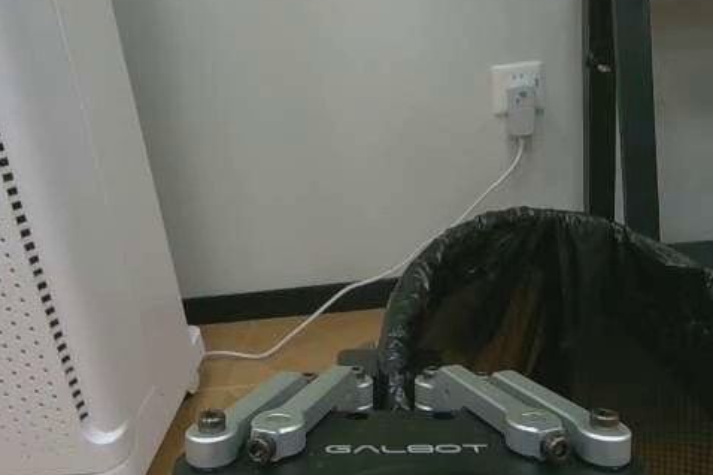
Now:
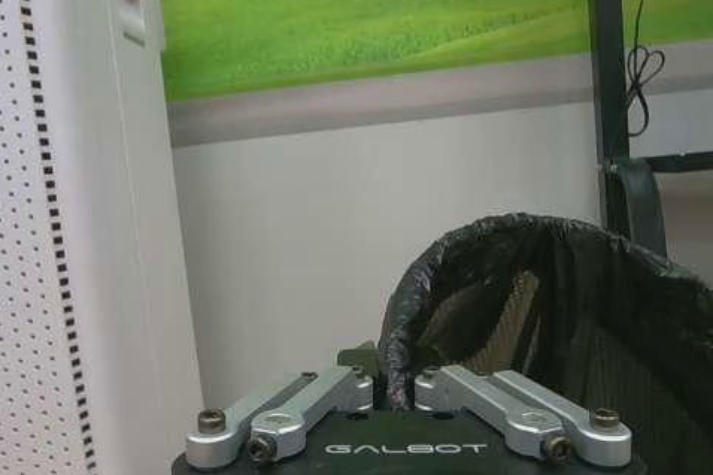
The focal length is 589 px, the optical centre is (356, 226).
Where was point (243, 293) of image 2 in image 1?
[204, 123]
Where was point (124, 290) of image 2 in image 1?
[53, 89]
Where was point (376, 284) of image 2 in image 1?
[345, 107]
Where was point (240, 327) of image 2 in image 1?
[204, 160]
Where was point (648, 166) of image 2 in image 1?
out of view
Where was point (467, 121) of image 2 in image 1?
out of view
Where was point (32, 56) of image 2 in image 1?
out of view
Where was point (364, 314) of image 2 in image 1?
[333, 140]
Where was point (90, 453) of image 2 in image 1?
[35, 260]
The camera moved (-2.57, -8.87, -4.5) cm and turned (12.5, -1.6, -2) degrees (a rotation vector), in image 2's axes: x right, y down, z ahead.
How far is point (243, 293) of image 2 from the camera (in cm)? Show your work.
Match in image 1: (204, 123)
Lens distortion: small
With the camera's turn undone = (204, 123) rotated by (-12.5, 1.6, 2) degrees = (225, 248)
Shift in y = 248 − 293 = -45 px
Pixels from centre = 248 − 226 = 22 px
Depth = (focal length × move down − pixels from centre × move ahead) ÷ shift = (589 × (-8.87) − 22 × (-4.5)) ÷ (-45) = (-5224.43 − (-99)) ÷ (-45) = -5125.43 ÷ (-45) = 113.9 cm
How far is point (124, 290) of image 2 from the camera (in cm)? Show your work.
Match in image 1: (53, 89)
Lens distortion: small
With the camera's turn undone = (53, 89) rotated by (-12.5, 1.6, 2) degrees = (84, 211)
Shift in y = 211 − 290 = -79 px
Pixels from centre = 211 − 226 = -15 px
Depth = (focal length × move down − pixels from centre × move ahead) ÷ shift = (589 × (-8.87) − (-15) × (-4.5)) ÷ (-79) = (-5224.43 − 67.5) ÷ (-79) = -5291.93 ÷ (-79) = 67.0 cm
